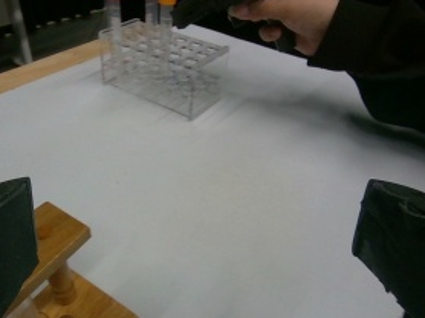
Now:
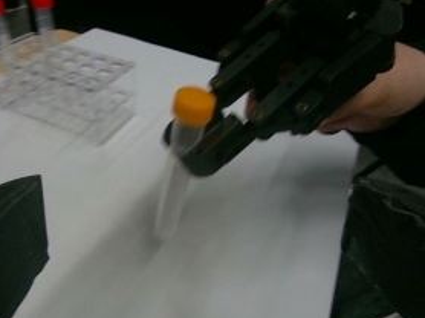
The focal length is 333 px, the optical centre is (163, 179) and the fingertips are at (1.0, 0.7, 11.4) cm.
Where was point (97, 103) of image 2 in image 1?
[191, 81]
